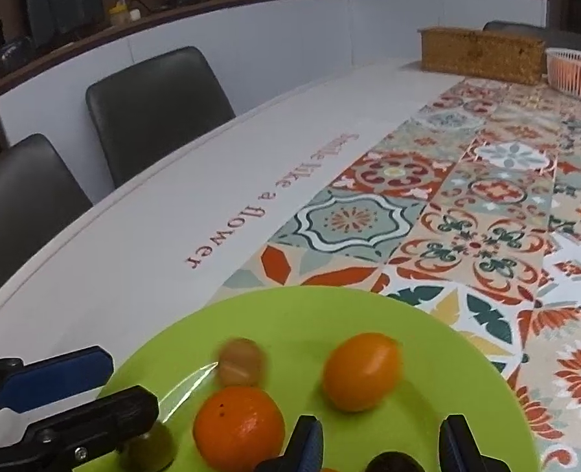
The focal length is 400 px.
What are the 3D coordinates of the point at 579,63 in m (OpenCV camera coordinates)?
(0.480, -0.348, 0.534)

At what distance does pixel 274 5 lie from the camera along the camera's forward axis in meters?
1.30

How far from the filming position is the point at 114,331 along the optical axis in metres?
0.27

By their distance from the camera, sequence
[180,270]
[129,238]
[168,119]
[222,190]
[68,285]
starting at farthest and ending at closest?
[168,119] → [222,190] → [129,238] → [68,285] → [180,270]

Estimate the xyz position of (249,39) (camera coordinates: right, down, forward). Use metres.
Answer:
(-0.170, -0.677, 1.259)

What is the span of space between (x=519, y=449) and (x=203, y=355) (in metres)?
0.16

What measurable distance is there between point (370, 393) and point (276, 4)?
1.49 m

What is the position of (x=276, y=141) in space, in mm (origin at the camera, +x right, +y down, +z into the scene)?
(-22, -122, 509)

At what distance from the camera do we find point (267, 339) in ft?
0.68

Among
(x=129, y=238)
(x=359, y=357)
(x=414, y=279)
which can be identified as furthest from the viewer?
(x=129, y=238)

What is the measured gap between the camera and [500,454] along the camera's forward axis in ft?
0.40

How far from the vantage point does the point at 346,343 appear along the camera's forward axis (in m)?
0.17

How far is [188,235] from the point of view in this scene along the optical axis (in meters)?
0.35

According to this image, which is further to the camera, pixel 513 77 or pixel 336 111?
pixel 513 77

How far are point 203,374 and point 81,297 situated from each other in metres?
0.18

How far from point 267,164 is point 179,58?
0.74 metres

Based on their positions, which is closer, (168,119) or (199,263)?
(199,263)

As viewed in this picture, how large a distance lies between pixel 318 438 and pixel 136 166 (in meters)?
0.93

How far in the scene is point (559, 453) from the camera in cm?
12.6

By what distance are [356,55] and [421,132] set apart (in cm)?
155.1

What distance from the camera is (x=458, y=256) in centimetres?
25.2

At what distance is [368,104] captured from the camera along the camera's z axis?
0.59 metres
